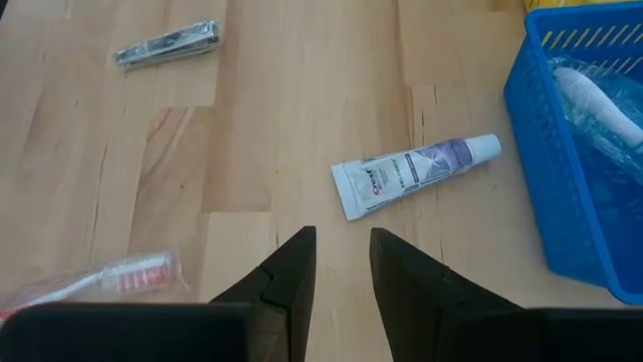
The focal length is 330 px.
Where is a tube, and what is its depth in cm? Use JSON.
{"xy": [376, 180], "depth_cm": 20.1}
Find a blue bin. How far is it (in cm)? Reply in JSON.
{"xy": [586, 196], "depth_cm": 14.6}
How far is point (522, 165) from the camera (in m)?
0.207
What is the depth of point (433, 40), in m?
0.243
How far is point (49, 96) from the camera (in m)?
0.247
